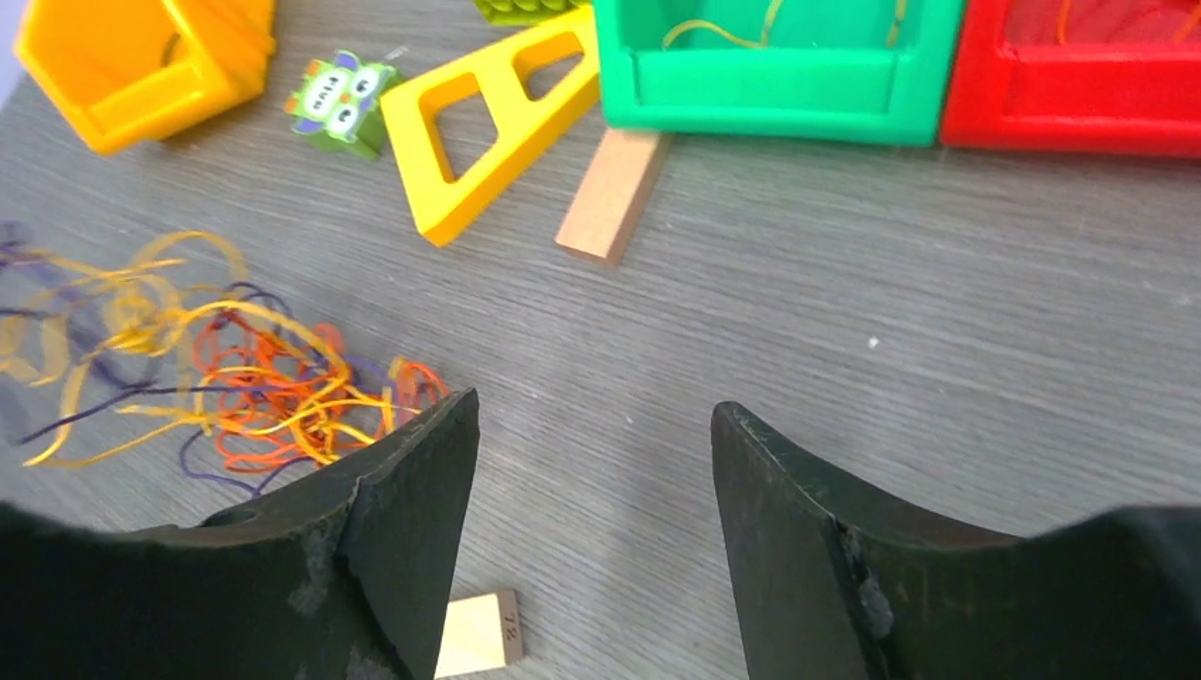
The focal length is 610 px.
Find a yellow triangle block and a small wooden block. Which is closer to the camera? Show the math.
Yellow triangle block: pixel (448, 201), depth ~ 28.1 cm
Small wooden block: pixel (598, 227), depth ~ 25.1 cm
Compare the depths: 25.1 < 28.1
Closer to the camera: small wooden block
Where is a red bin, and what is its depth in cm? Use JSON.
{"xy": [1078, 70], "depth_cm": 16.9}
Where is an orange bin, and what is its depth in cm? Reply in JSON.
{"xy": [126, 63], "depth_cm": 41.2}
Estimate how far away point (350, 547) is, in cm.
7.6
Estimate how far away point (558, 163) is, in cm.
28.5
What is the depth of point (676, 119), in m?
0.232
